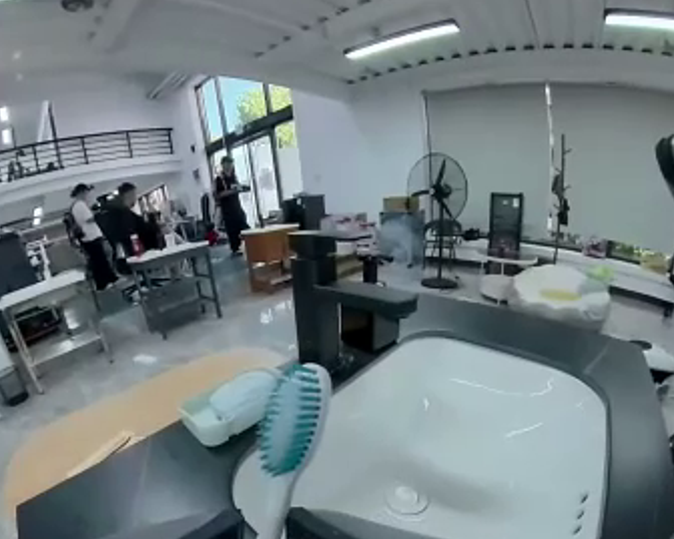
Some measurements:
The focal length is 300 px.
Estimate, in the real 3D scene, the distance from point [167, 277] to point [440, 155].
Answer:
Approximately 3.19 metres.
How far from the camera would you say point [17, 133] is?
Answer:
Approximately 4.63 metres.
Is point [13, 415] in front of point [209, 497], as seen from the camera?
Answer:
No.
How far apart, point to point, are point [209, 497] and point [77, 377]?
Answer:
Approximately 2.54 metres.
